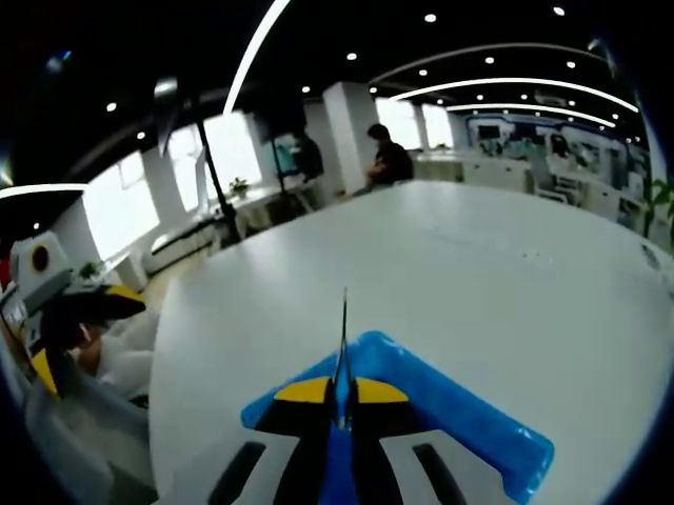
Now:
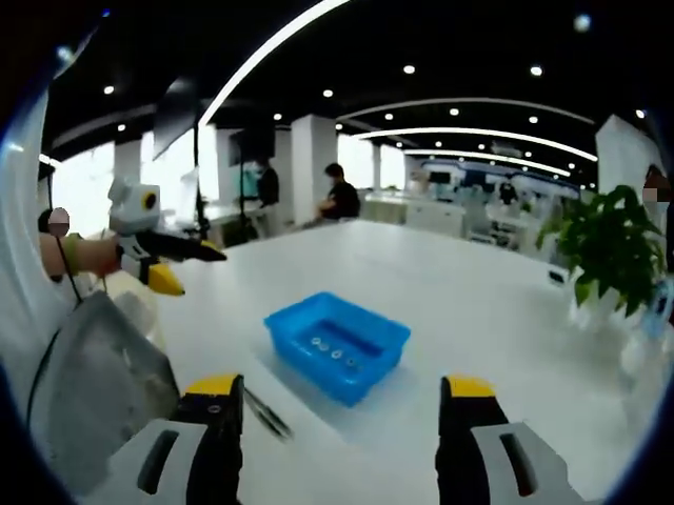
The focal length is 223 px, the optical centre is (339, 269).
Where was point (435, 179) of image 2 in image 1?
[484, 134]
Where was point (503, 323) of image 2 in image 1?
out of view
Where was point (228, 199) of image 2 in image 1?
[269, 178]
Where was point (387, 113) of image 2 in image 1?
[420, 69]
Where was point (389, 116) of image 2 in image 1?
[423, 72]
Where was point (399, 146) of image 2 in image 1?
[440, 104]
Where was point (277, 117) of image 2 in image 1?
[305, 89]
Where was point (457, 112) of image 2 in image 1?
[492, 60]
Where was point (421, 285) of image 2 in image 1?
[526, 275]
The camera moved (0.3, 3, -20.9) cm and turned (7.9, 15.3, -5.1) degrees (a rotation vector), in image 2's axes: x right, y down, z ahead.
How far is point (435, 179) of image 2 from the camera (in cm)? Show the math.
Same point in image 1: (484, 134)
Lens distortion: too large to triangulate
Estimated depth ≈ 497.2 cm
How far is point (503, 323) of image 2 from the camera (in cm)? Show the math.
Same point in image 1: out of view, so can't triangulate
Estimated depth ≈ 35.0 cm
